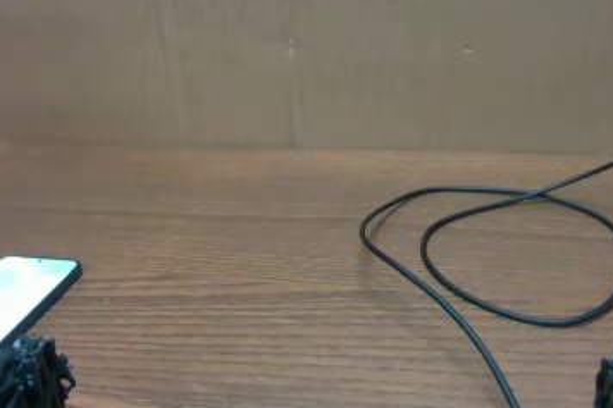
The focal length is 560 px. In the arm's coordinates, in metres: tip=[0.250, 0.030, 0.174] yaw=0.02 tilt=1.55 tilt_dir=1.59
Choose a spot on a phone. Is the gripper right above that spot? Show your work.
Phone: pixel (2, 303)
Where the gripper would land: below the image
Offset right in the image ≈ -0.253 m
Offset up in the image ≈ 0.248 m
Image right, in the arm's axes = (cos(yaw), sin(yaw)) = (cos(0.02), sin(0.02)) = (1.000, 0.020)
Image up, in the arm's axes = (-sin(yaw), cos(yaw)) = (-0.020, 1.000)
Move = offset right · image right + offset up · image up = -0.253 · (1.000, 0.020) + 0.248 · (-0.020, 1.000) = (-0.258, 0.243) m
New position = tip + move = (0.250, 0.030) + (-0.258, 0.243) = (-0.008, 0.273) m
Length of the move = √((-0.258)² + 0.243²) = 0.354 m
Lined up (within 0.02 m)? 0.354 ≥ 0.02, so no
